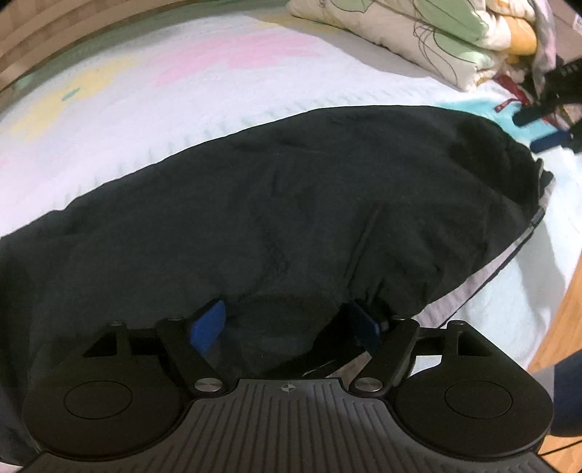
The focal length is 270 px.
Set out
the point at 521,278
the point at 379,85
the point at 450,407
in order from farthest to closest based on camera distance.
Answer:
the point at 379,85, the point at 521,278, the point at 450,407

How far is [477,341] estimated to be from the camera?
0.07 m

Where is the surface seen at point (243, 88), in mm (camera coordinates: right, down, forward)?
(-60, -189, 294)

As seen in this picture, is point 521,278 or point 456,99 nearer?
point 521,278

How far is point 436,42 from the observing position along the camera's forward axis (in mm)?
322

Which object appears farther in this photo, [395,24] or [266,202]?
[395,24]

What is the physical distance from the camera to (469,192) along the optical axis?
0.572 feet

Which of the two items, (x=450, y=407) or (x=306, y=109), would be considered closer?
(x=450, y=407)

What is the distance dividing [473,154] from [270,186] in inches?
7.06

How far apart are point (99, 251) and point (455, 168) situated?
0.27 m

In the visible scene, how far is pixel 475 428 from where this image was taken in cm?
3.8

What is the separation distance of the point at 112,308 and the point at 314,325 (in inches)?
4.46

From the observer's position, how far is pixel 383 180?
17.4 centimetres

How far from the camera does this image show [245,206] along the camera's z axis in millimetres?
162

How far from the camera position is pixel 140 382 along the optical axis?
5.5 cm

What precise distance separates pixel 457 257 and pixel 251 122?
0.22m

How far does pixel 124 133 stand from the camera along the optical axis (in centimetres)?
25.0

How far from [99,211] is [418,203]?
219 millimetres

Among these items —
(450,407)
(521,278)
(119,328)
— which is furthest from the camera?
(521,278)

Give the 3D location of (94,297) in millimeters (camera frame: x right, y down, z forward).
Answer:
(-117, 32, 128)

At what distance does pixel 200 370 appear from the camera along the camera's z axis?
0.07m

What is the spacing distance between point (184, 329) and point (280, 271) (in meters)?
0.07

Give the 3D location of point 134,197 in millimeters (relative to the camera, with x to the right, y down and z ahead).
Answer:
(-108, -30, 162)
